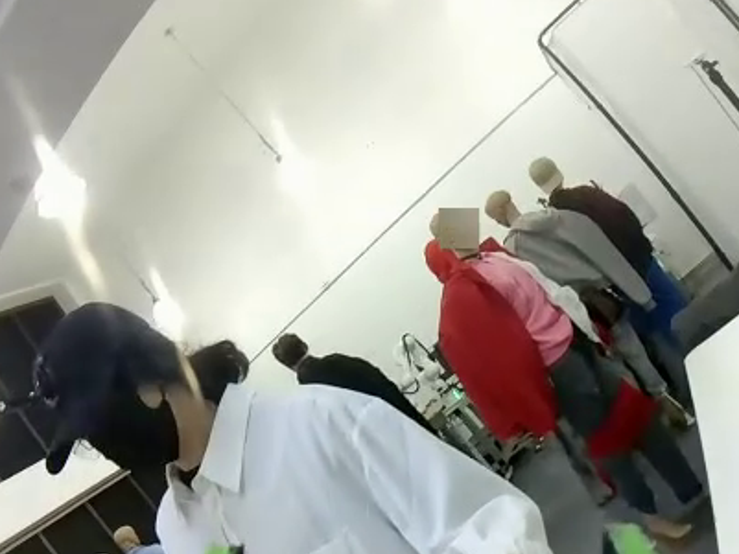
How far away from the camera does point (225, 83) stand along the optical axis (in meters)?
4.86

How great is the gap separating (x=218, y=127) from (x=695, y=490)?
408.7 centimetres

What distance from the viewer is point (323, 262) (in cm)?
490.7

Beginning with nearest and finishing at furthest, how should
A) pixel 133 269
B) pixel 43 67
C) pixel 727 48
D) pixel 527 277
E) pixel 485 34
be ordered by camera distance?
1. pixel 43 67
2. pixel 527 277
3. pixel 727 48
4. pixel 485 34
5. pixel 133 269

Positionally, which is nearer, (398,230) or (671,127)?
(671,127)

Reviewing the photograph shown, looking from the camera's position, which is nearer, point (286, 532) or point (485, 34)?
point (286, 532)

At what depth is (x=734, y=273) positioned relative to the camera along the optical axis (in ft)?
6.81

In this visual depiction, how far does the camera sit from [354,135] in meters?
4.71

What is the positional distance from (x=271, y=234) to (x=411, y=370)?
146.0 centimetres

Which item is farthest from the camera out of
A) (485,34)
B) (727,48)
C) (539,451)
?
(539,451)

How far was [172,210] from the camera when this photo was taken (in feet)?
16.85

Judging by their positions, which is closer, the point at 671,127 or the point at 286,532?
the point at 286,532

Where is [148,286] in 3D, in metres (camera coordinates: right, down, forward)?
(-1.830, 0.049, 5.312)

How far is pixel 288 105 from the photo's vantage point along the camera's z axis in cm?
477.3

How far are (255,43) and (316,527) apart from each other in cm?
455.3

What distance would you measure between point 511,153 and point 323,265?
5.199ft

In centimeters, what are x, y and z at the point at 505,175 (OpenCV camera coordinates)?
(94.0, -71.7, 453.9)

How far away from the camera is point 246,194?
195.36 inches

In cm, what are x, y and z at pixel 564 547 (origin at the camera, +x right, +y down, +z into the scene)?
(98.5, 135.1, 305.0)

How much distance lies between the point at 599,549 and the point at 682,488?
61.6cm

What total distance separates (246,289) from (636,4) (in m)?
3.43

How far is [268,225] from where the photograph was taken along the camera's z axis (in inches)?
195.57

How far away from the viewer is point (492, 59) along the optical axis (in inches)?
173.17
